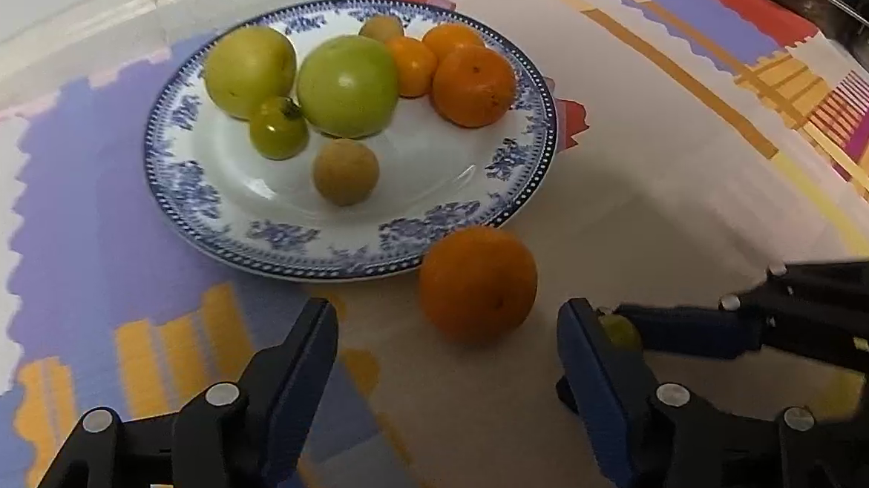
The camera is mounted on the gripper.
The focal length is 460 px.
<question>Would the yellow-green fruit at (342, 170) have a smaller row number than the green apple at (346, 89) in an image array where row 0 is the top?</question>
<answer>No</answer>
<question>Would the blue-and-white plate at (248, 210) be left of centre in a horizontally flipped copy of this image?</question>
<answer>No</answer>
